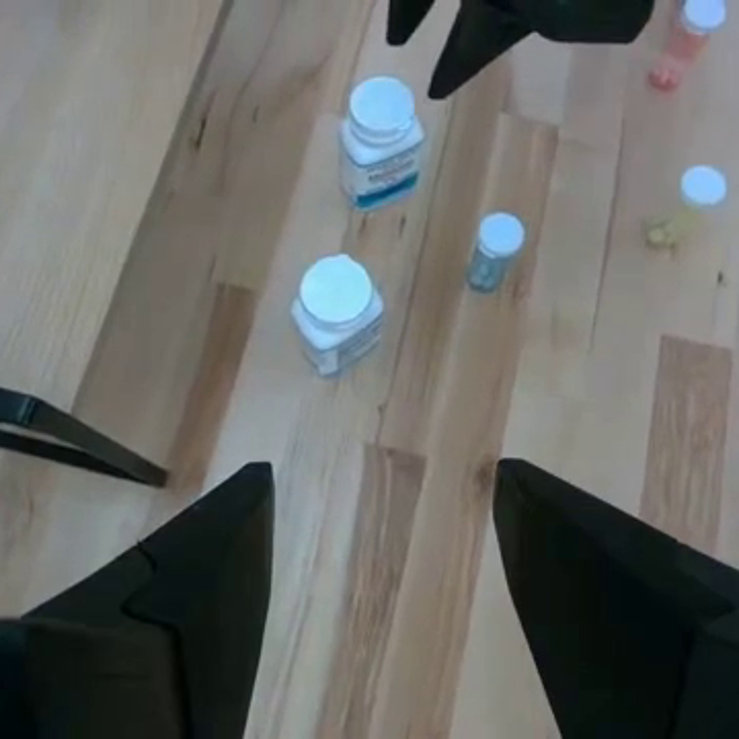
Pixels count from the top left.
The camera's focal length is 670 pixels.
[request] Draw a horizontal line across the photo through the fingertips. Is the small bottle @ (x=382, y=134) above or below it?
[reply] above
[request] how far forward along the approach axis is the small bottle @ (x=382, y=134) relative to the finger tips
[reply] 326 mm
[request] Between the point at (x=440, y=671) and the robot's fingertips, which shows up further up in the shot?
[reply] the robot's fingertips
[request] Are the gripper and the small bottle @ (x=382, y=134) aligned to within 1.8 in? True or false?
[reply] false
